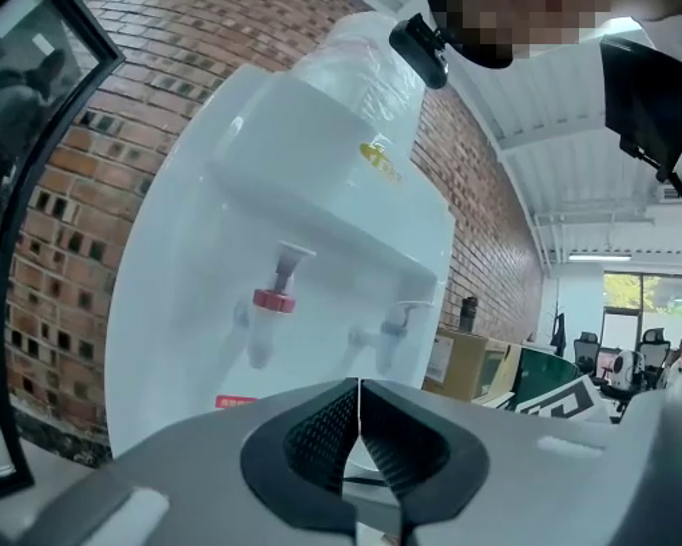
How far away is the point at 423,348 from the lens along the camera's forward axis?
0.215 m

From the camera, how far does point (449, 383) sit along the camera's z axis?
516 millimetres

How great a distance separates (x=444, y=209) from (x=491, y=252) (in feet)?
4.766

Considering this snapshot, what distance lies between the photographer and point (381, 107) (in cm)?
22.5

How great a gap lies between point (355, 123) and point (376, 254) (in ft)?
0.399

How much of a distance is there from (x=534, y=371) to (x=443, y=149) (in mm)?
1245

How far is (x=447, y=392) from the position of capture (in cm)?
51.2

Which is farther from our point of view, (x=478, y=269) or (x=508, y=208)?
(x=508, y=208)

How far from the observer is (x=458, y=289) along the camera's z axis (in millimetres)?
1013

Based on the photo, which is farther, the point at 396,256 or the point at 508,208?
the point at 508,208

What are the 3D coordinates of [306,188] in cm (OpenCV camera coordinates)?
(-2.5, -6.1, 13.9)

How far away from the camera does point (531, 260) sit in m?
2.267

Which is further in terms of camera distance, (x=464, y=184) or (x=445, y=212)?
(x=464, y=184)

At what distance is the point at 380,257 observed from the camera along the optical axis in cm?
19.8

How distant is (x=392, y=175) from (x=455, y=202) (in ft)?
3.439

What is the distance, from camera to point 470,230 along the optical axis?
1.086 metres

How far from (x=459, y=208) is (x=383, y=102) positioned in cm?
101.4

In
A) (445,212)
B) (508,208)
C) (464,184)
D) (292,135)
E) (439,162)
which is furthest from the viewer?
(508,208)

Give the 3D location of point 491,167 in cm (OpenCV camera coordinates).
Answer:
(125.3, -91.8, 135.8)

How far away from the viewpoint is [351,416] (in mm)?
90

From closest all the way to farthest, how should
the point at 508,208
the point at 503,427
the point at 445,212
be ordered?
the point at 503,427
the point at 445,212
the point at 508,208

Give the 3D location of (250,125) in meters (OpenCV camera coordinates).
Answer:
(-0.063, -0.102, 0.118)

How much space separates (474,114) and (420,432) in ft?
6.939
